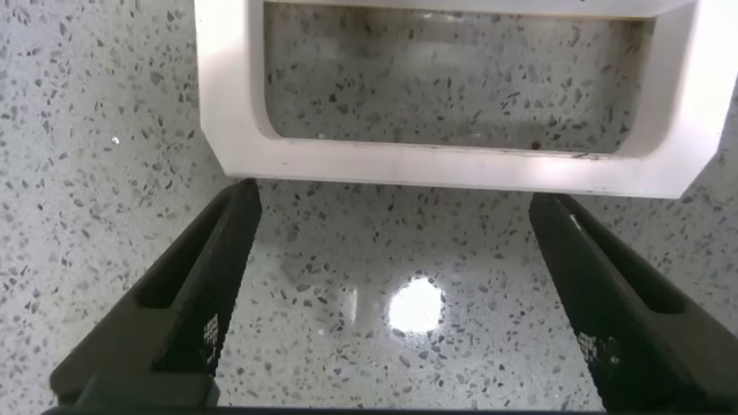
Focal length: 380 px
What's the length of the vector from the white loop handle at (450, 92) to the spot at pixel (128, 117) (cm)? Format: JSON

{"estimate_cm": 12.0}

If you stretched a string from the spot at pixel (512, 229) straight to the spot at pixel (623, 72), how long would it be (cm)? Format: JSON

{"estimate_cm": 6.9}

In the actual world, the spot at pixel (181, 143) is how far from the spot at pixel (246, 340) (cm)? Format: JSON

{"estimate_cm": 8.3}

